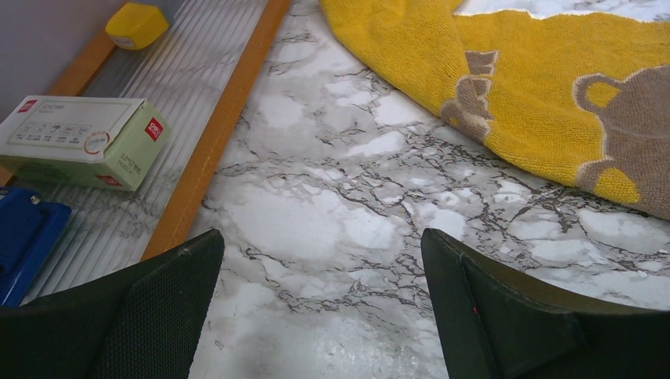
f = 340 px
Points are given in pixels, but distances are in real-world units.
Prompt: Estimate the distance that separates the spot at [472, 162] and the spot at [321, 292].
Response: 124 mm

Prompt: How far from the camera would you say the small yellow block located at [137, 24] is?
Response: 316 mm

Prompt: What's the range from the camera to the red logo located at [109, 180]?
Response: 226 mm

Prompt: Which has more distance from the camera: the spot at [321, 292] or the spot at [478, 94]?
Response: the spot at [478, 94]

